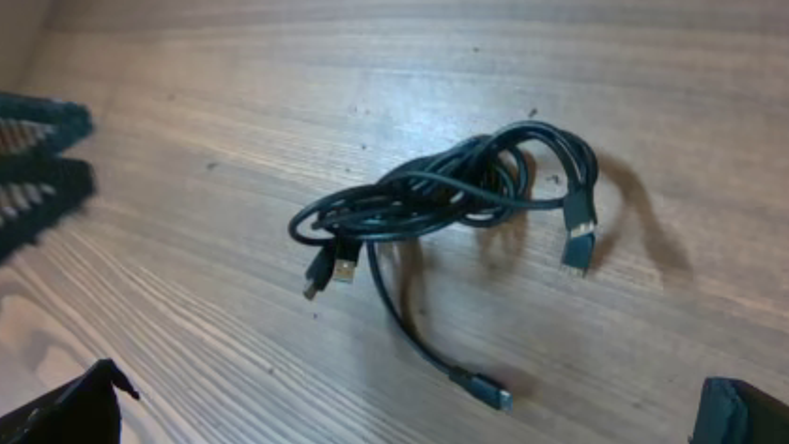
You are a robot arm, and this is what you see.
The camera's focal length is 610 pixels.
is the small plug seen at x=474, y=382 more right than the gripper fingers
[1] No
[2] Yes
2

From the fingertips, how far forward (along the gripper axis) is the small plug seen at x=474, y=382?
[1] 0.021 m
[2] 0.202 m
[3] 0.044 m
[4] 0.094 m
2

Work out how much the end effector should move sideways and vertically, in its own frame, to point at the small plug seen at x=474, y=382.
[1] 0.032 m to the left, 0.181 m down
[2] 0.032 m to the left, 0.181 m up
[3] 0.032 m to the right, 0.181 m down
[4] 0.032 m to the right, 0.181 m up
3

